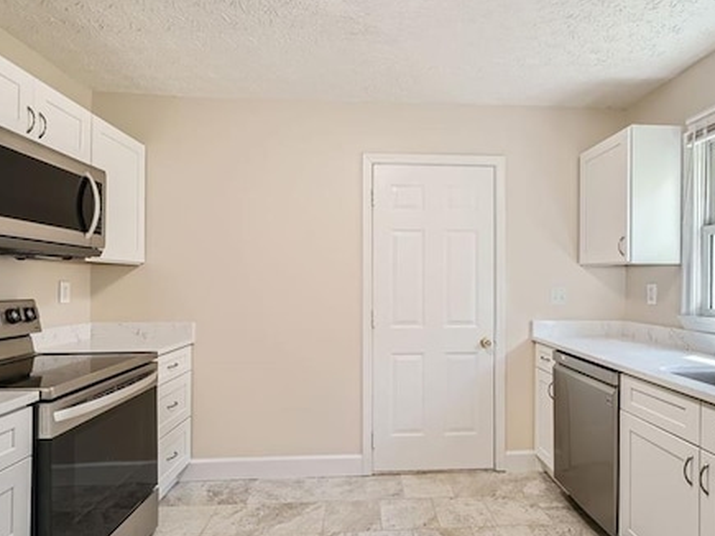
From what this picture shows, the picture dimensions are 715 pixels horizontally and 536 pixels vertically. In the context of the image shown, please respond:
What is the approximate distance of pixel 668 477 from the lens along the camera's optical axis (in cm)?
166

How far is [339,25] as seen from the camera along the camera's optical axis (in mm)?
2211

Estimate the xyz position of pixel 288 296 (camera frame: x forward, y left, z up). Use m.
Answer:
(3.08, 0.45, -0.20)

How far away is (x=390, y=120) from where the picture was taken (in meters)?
3.12

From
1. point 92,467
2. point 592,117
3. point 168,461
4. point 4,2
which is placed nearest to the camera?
point 92,467

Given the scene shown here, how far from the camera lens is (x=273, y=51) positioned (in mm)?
2496

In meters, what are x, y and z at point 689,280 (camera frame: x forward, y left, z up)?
(2.44, -1.90, -0.07)

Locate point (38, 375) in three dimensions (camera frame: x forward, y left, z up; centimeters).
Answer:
(181, 119, -41)

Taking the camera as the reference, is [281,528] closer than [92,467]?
No

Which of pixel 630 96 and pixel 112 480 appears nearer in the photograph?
pixel 112 480

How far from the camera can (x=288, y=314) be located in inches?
121

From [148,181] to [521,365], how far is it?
2773mm

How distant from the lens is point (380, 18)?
2.13 m

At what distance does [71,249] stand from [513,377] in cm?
267

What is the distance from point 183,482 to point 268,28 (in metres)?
2.70

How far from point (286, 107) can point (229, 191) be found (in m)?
0.68

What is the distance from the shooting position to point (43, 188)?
6.66 feet

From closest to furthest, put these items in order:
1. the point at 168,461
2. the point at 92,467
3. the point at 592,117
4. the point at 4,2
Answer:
the point at 92,467 → the point at 4,2 → the point at 168,461 → the point at 592,117

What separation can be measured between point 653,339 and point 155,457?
9.54 feet

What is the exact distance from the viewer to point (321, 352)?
10.1 feet

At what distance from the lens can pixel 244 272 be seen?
10.1 feet

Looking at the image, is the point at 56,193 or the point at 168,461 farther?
the point at 168,461

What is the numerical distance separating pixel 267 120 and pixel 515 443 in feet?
9.04
